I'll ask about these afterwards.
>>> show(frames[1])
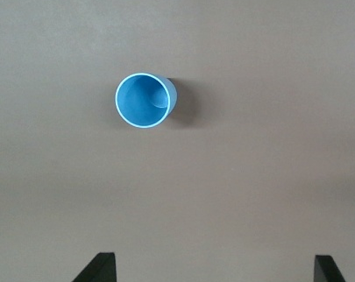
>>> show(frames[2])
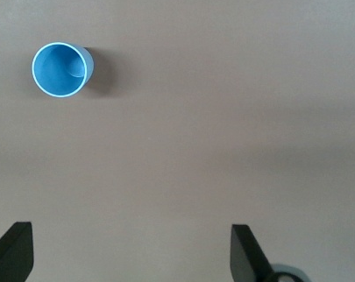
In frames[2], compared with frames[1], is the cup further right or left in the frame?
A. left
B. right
A
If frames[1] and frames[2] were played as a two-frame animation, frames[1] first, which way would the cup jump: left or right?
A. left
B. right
A
